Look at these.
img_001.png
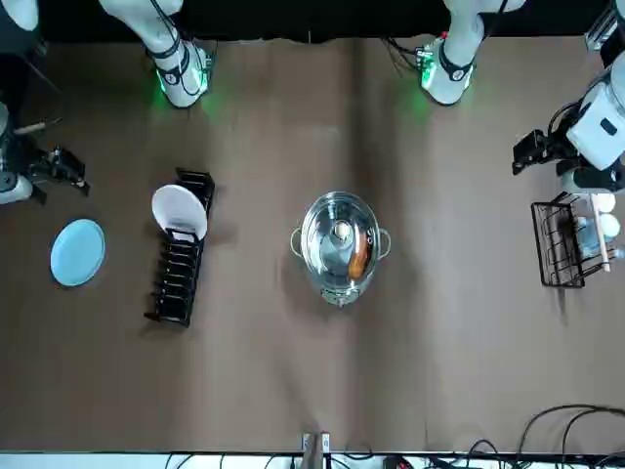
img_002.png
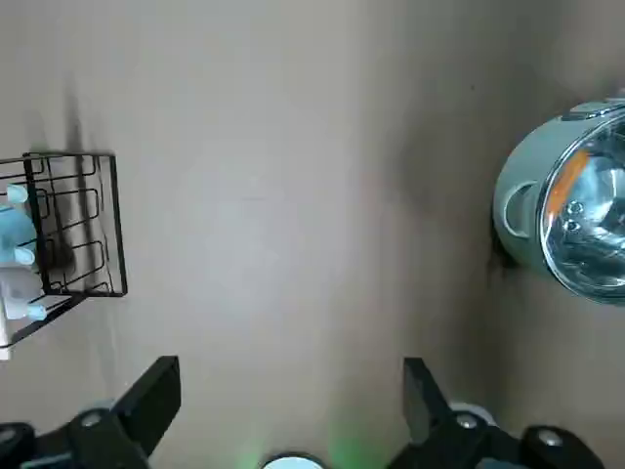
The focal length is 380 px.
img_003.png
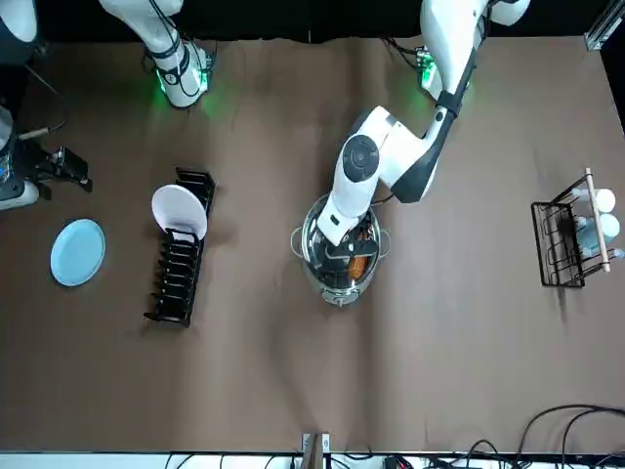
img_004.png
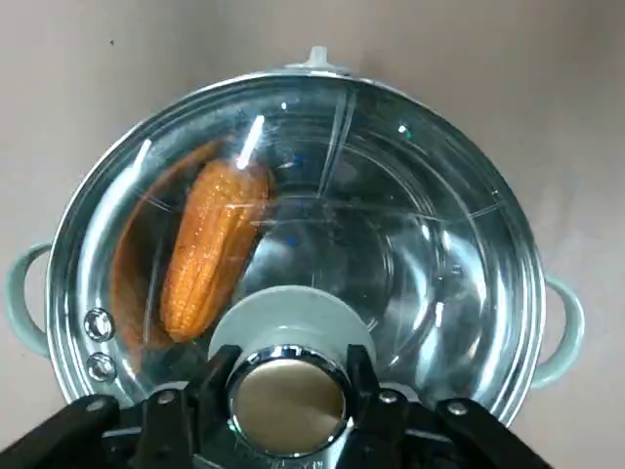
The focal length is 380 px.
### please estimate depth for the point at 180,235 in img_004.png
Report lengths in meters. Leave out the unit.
0.219

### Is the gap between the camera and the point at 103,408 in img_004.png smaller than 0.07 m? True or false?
false

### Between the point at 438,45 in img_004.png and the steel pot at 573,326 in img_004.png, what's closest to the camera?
steel pot at 573,326 in img_004.png

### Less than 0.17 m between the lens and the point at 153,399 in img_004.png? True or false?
true

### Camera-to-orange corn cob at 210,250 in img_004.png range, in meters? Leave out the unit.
0.228

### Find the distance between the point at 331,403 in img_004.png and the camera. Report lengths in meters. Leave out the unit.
0.128

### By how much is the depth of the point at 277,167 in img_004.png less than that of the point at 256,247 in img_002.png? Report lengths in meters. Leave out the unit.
0.380

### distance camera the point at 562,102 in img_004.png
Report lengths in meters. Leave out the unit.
0.296

